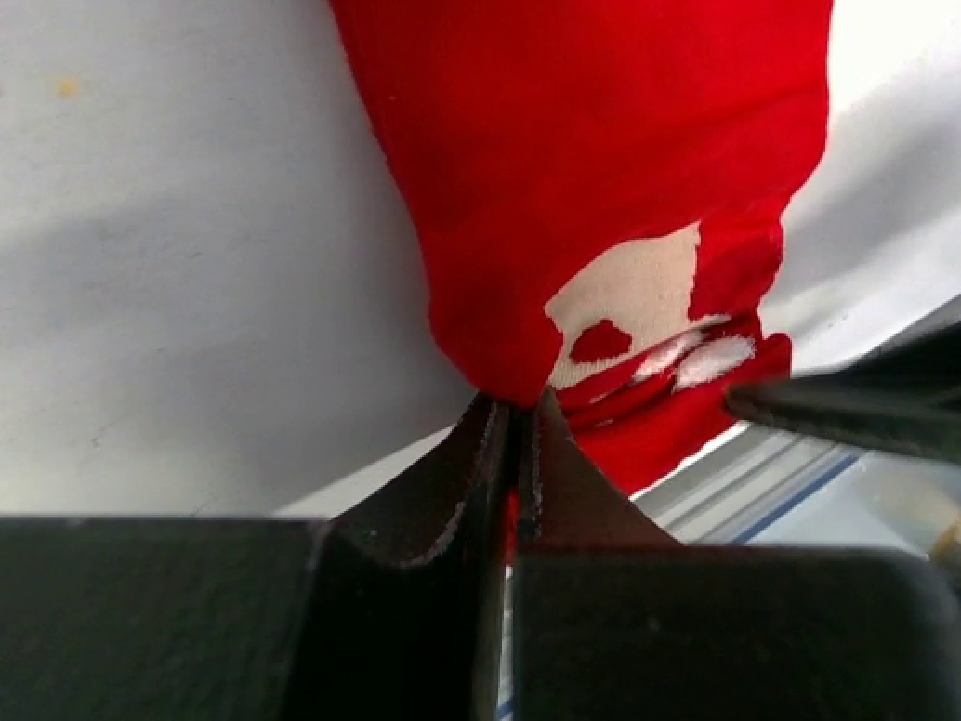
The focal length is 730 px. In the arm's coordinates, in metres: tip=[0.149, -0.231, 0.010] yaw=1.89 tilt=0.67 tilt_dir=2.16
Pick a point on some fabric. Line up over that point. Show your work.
Fabric: at (584, 43)
Spot straight below the gripper: (503, 379)
Offset right in the image ~ 0.012 m
Offset up in the image ~ 0.071 m
Image right, in the arm's axes = (cos(yaw), sin(yaw)) = (cos(1.89), sin(1.89)) = (-0.314, 0.949)
Image up, in the arm's axes = (-sin(yaw), cos(yaw)) = (-0.949, -0.314)
Move = offset right * image right + offset up * image up = 0.012 * (-0.314, 0.949) + 0.071 * (-0.949, -0.314) = (-0.071, -0.011) m
Target = tip + move = (0.149, -0.231) + (-0.071, -0.011) = (0.078, -0.242) m
Distance to move = sqrt((-0.071)**2 + (-0.011)**2) = 0.072 m
Lined up before the move (within 0.02 m)? 0.072 >= 0.02, so no
